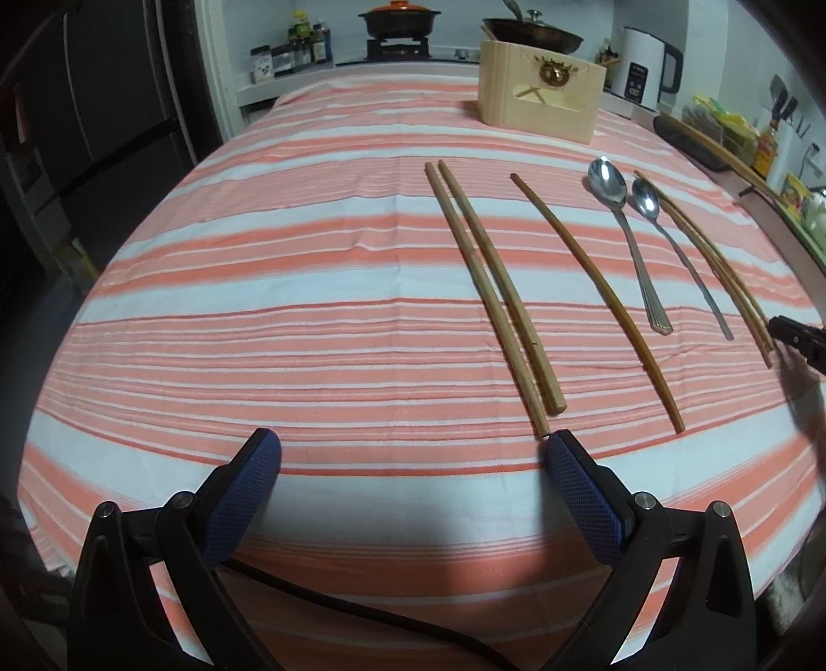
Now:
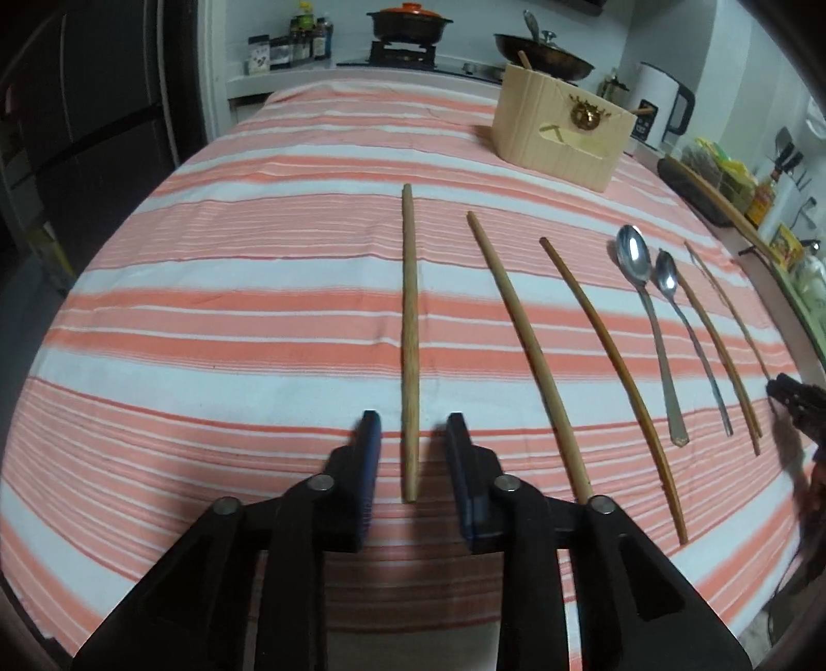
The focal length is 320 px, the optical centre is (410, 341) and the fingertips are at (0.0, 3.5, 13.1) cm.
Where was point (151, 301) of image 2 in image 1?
[178, 249]
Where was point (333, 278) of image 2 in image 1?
[322, 214]
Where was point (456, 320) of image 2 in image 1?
[421, 230]
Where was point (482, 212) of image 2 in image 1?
[457, 161]
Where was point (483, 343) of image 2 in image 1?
[444, 243]
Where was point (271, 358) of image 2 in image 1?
[269, 267]
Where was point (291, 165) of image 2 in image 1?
[295, 148]
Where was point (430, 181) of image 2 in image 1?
[413, 145]
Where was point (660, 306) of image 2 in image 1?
[638, 224]
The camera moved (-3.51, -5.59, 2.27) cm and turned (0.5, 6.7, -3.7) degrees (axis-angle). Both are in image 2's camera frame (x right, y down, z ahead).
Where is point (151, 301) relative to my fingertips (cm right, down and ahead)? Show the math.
In image 1: (178, 249)
Lens distortion: too large to triangulate
Depth by eye ~ 14.8 cm
Right of the camera ~ -16.0 cm
Down from the camera ~ -2.5 cm
Offset = (right, down, depth) - fingertips = (-16.0, -2.5, 14.8) - (0.0, 3.5, 13.1) = (-16.0, -6.0, 1.7) cm
If I closed now, would that point be between the fingertips? no
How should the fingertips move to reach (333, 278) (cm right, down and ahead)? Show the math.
In image 1: (322, 214)
Lens distortion: too large to triangulate
Depth by eye ~ 17.2 cm
Right of the camera ~ -4.3 cm
Down from the camera ~ -3.5 cm
Offset = (right, down, depth) - fingertips = (-4.3, -3.5, 17.2) - (0.0, 3.5, 13.1) = (-4.3, -7.0, 4.1) cm
If I closed now, would that point be between the fingertips? no
